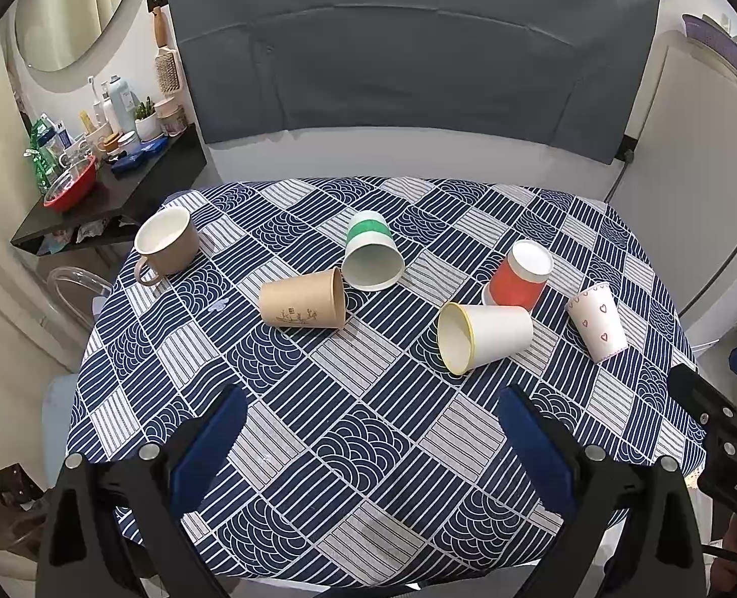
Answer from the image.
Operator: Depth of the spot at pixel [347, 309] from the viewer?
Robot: 36.9 cm
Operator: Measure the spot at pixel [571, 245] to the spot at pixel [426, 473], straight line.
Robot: 42.9 cm
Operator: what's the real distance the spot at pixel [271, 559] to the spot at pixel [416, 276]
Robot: 36.8 cm
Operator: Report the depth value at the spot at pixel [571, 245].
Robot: 44.2 cm
